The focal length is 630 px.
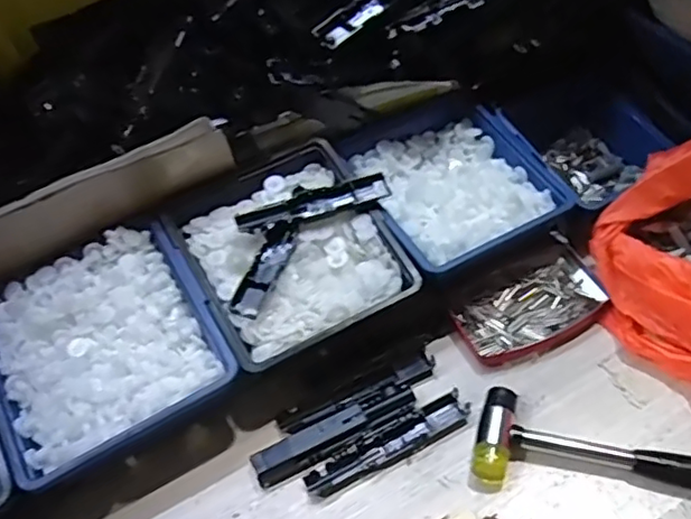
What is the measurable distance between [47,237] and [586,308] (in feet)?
1.38

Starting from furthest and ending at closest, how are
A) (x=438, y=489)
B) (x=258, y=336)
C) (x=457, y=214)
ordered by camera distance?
(x=457, y=214)
(x=258, y=336)
(x=438, y=489)

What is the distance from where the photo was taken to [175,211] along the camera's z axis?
530mm

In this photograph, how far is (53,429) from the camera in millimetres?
425

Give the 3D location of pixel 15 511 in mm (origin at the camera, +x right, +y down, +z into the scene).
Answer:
(-200, 154, 407)

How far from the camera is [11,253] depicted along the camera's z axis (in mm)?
508

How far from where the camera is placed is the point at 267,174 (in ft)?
1.74

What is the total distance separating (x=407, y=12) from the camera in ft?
1.70

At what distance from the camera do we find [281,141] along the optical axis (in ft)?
1.75

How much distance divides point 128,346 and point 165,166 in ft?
0.48

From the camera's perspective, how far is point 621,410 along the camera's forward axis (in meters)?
0.42

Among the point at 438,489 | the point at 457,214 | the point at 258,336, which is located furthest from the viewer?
the point at 457,214

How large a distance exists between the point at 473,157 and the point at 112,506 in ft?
1.27

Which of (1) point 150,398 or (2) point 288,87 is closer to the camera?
(1) point 150,398

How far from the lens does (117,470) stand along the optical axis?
17.44 inches

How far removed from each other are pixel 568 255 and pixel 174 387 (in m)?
0.32

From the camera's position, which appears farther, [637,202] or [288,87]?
[288,87]

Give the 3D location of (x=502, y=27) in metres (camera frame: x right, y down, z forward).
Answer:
(0.145, -0.213, 0.574)

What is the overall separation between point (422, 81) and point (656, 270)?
241 millimetres

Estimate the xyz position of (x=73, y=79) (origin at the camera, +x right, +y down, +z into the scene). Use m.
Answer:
(-0.234, -0.157, 0.591)

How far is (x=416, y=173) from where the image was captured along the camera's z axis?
1.797ft

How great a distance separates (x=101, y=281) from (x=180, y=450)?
13.5 centimetres

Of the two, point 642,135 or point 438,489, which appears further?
point 642,135
